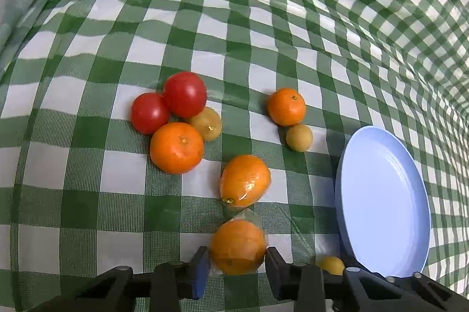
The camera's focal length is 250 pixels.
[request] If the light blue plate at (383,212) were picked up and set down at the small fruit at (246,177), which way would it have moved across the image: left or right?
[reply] Left.
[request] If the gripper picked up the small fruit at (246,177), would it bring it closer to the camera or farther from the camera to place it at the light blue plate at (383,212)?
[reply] Farther.
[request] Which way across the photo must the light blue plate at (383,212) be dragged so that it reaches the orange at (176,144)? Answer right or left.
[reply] Left.
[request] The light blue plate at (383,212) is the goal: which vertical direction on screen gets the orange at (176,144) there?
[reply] Down.
